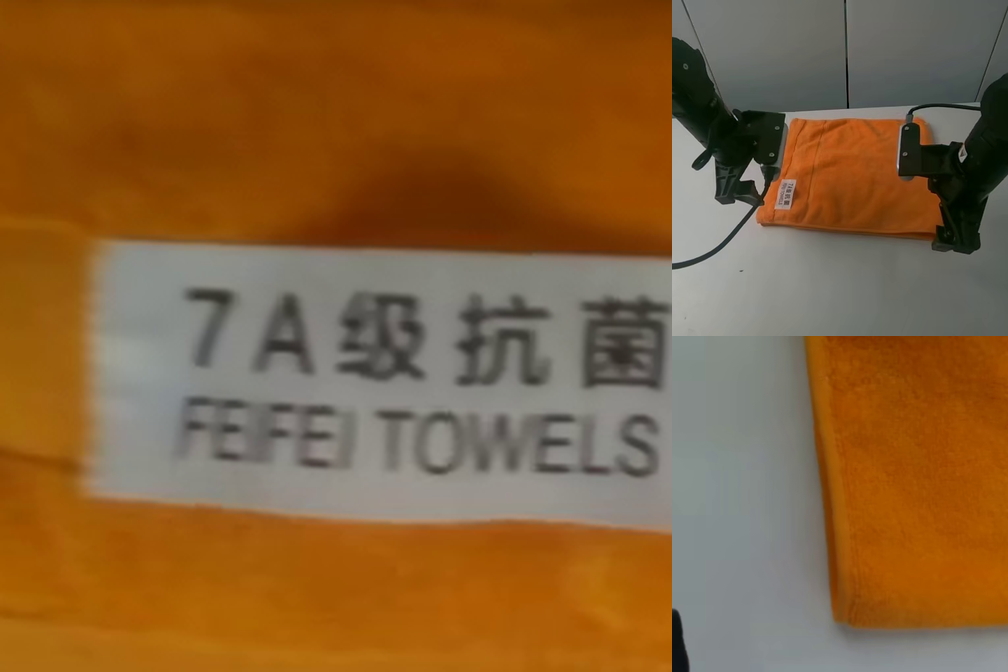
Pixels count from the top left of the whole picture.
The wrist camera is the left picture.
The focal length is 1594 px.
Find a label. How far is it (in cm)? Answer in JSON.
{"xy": [433, 386], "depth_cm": 17.6}
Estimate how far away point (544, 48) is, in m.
0.177
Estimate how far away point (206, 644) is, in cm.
19.2
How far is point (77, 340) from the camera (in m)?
0.187
